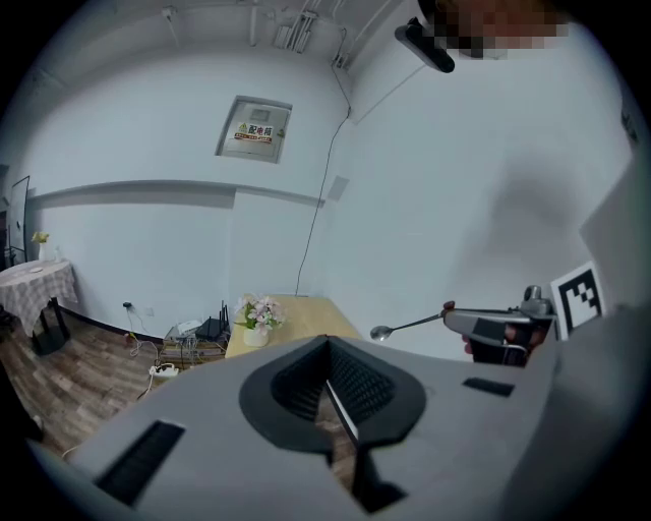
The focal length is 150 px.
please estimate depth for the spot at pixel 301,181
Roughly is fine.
Depth: 105 centimetres.
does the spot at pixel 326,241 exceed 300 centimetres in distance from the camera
No.
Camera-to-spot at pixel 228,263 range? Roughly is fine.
102 centimetres from the camera.
